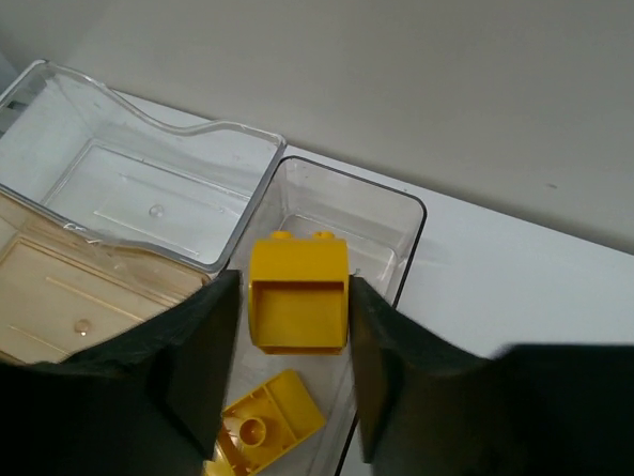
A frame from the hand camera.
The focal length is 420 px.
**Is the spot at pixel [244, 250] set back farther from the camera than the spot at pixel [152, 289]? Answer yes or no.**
no

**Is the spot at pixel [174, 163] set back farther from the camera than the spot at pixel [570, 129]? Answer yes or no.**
yes

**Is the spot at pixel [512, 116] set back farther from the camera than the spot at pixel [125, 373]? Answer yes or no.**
yes

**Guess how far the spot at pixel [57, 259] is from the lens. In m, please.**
0.249 meters

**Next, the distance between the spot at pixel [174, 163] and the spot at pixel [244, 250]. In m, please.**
0.112 meters

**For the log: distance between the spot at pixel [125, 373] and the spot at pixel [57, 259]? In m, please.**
0.228 meters

